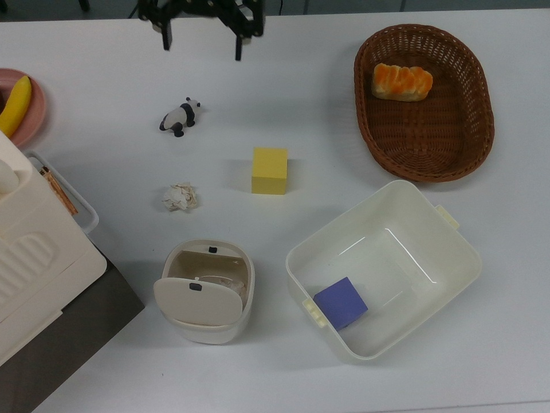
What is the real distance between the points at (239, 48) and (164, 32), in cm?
9.4
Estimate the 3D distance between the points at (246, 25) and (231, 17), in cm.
2.7
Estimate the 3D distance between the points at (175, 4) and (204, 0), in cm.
3.7
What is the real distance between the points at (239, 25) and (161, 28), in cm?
9.8
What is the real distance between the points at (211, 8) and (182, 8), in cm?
3.6
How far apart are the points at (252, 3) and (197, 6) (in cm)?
6.5
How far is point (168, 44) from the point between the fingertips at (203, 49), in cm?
4.4
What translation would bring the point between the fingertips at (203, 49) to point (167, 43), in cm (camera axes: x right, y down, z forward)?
-4.3, -0.3, -1.5
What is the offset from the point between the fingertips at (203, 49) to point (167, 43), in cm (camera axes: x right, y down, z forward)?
-4.4, -0.3, -1.5
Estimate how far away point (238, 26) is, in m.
0.610
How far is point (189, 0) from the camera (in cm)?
57.9
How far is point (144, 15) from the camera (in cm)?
61.2
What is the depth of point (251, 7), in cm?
58.6
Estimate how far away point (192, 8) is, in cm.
59.8
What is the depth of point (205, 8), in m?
0.595
